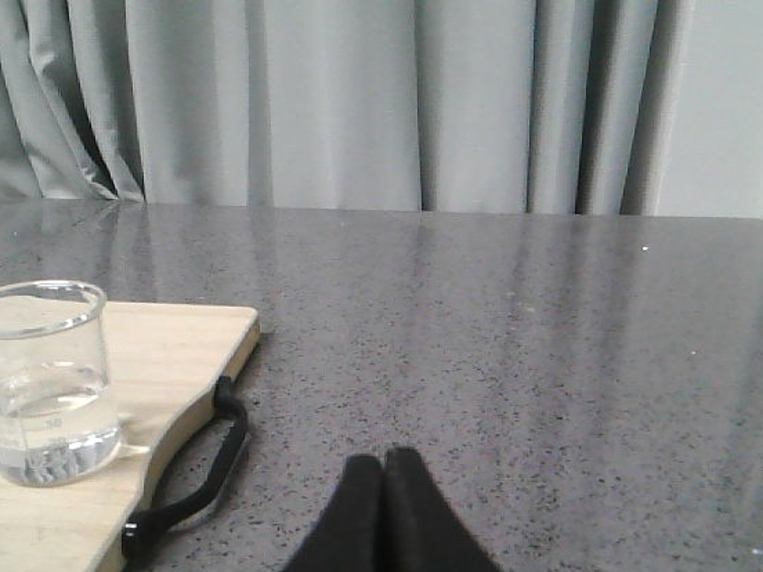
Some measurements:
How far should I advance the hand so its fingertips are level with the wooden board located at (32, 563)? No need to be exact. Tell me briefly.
Around 0.07 meters to go.
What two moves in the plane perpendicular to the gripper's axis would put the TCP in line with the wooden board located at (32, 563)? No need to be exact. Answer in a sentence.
Move the gripper 0.11 meters left and 0.07 meters down.
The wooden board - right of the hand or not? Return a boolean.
false
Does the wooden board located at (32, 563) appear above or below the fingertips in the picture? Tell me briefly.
In the picture, the wooden board located at (32, 563) is below the fingertips.
